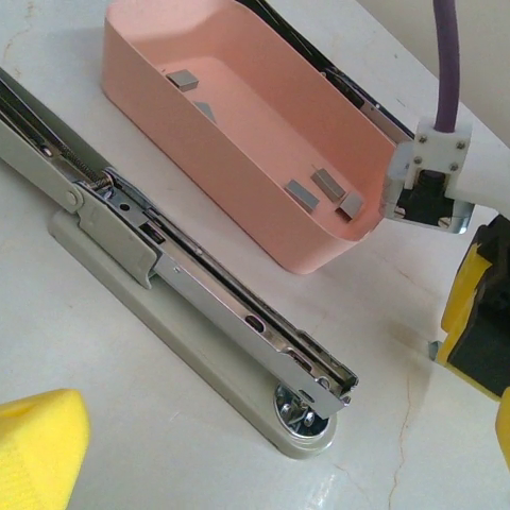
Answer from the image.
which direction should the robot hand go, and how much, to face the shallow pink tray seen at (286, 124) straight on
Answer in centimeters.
0 centimetres to the left / 2 centimetres up
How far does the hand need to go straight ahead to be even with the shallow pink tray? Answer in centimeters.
about 26 centimetres
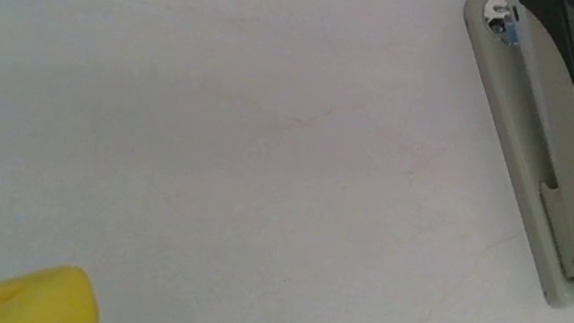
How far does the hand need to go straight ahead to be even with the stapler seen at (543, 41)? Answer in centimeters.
about 15 centimetres
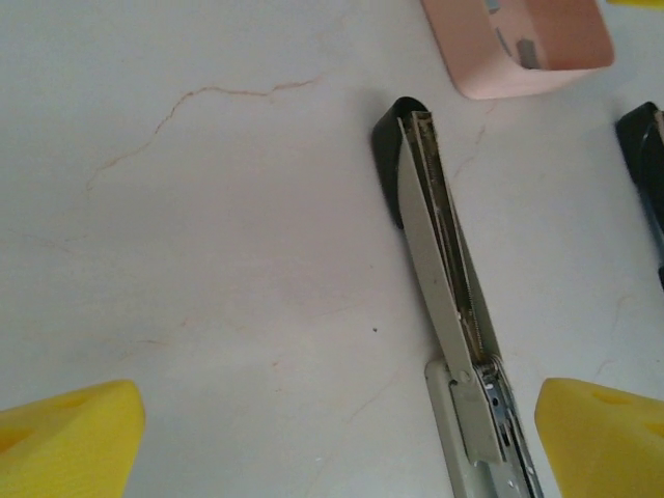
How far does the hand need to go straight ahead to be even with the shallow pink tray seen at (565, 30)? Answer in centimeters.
about 29 centimetres
